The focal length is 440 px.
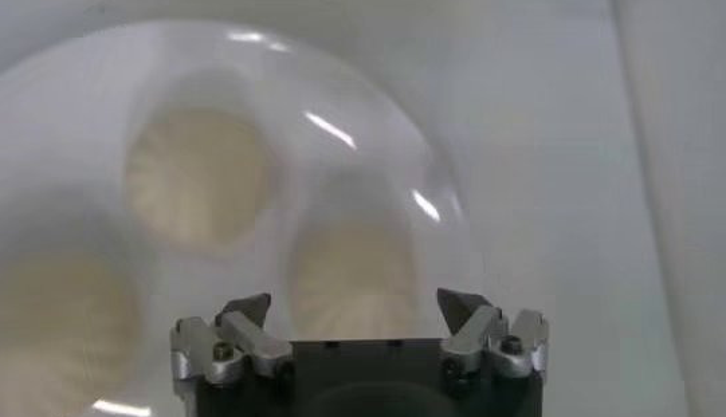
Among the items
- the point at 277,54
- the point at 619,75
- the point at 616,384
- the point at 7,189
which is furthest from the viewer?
the point at 619,75

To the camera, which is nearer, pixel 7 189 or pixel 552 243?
pixel 7 189

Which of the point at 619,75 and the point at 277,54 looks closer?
the point at 277,54

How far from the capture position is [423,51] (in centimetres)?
32.4

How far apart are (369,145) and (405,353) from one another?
156mm

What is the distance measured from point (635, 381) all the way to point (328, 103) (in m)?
0.294

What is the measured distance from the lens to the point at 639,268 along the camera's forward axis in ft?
1.123

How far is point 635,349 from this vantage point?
330 mm

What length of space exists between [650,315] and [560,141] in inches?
5.77

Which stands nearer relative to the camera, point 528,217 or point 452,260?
point 452,260

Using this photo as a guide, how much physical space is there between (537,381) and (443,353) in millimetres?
32

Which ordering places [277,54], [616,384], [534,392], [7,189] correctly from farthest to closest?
[616,384] > [277,54] > [7,189] > [534,392]

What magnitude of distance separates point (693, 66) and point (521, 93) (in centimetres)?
12.1

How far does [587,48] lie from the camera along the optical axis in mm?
365

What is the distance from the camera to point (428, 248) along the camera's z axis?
0.285 meters

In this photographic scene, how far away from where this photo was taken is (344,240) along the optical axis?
0.908 ft

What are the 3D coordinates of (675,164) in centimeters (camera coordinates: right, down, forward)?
(24.0, -3.4, 34.7)

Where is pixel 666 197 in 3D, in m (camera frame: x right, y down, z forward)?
(0.238, -0.008, 0.355)

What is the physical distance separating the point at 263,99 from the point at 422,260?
0.464 ft

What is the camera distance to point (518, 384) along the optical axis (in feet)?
0.478

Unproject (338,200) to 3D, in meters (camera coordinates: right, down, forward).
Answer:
(-0.016, -0.005, 0.278)

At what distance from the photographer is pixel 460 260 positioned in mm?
287

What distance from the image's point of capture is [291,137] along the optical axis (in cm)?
27.4
